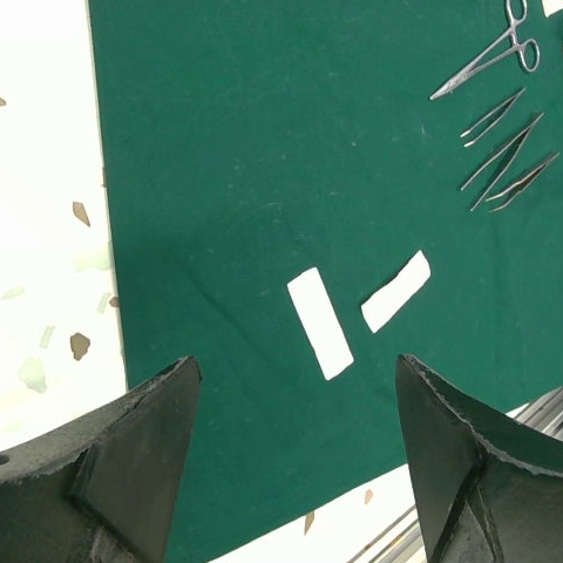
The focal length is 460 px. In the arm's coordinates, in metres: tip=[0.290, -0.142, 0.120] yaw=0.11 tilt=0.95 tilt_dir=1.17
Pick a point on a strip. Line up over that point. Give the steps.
Strip: pixel (309, 293)
Where the gripper would land: (185, 323)
Offset right in the picture ~ 0.077 m
Offset up in the picture ~ 0.013 m
Picture right, in the arm's axes = (cos(yaw), sin(yaw)) = (cos(0.11), sin(0.11)) = (0.994, 0.110)
Picture up, in the arm's axes = (-sin(yaw), cos(yaw)) = (-0.110, 0.994)
Move = offset right * picture right + offset up * picture up = 0.077 * (0.994, 0.110) + 0.013 * (-0.110, 0.994) = (0.075, 0.021) m
Target = tip + move = (0.290, -0.142) + (0.075, 0.021) = (0.365, -0.121) m
Distance to move = sqrt(0.075**2 + 0.021**2) = 0.078 m
Lined up before the move (within 0.02 m)? 0.078 >= 0.02, so no
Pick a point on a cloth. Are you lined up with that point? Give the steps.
Cloth: pixel (277, 146)
Where the gripper would land: (185, 323)
Offset right in the picture ~ 0.054 m
Offset up in the picture ~ 0.098 m
Picture right, in the arm's axes = (cos(yaw), sin(yaw)) = (cos(0.11), sin(0.11)) = (0.994, 0.110)
Picture up, in the arm's axes = (-sin(yaw), cos(yaw)) = (-0.110, 0.994)
Move = offset right * picture right + offset up * picture up = 0.054 * (0.994, 0.110) + 0.098 * (-0.110, 0.994) = (0.043, 0.103) m
Target = tip + move = (0.290, -0.142) + (0.043, 0.103) = (0.333, -0.039) m
Distance to move = sqrt(0.043**2 + 0.103**2) = 0.112 m
Lined up (within 0.02 m)? 0.112 >= 0.02, so no
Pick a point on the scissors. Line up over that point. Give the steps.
Scissors: pixel (517, 47)
Where the gripper would land: (185, 323)
Offset right in the picture ~ 0.294 m
Offset up in the picture ~ 0.219 m
Picture right, in the arm's axes = (cos(yaw), sin(yaw)) = (cos(0.11), sin(0.11)) = (0.994, 0.110)
Picture up, in the arm's axes = (-sin(yaw), cos(yaw)) = (-0.110, 0.994)
Move = offset right * picture right + offset up * picture up = 0.294 * (0.994, 0.110) + 0.219 * (-0.110, 0.994) = (0.268, 0.250) m
Target = tip + move = (0.290, -0.142) + (0.268, 0.250) = (0.558, 0.108) m
Distance to move = sqrt(0.268**2 + 0.250**2) = 0.367 m
Lined up before the move (within 0.02 m)? 0.367 >= 0.02, so no
